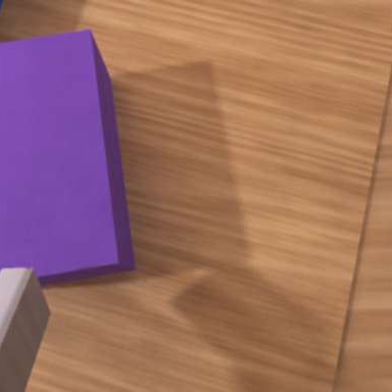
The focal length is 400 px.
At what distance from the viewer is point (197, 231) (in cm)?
15.4

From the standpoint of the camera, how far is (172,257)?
152 millimetres

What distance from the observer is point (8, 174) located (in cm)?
12.7

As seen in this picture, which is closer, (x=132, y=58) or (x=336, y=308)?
(x=336, y=308)

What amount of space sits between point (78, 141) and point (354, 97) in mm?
114

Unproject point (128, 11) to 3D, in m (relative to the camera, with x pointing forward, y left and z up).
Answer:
(0.179, 0.030, 0.082)

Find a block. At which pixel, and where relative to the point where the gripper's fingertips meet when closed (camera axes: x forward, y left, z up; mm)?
[37,162], offset (16, 61, 35)

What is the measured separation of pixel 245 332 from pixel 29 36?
0.154 m

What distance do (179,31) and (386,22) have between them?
0.298 ft

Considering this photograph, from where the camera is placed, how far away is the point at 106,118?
0.468 feet

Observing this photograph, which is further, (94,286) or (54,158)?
(94,286)

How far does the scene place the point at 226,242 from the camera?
6.03 inches

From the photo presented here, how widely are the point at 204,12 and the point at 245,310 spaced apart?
0.128m

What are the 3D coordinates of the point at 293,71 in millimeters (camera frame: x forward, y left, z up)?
(170, -42, 53)

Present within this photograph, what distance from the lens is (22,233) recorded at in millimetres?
122

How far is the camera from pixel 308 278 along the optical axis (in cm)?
14.9

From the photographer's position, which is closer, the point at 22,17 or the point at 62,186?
the point at 62,186

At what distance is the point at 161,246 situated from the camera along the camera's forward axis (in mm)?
153
